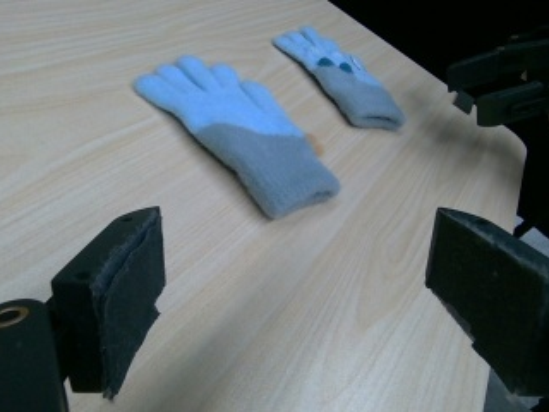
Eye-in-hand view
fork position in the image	not in this picture
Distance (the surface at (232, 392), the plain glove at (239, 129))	0.137 meters
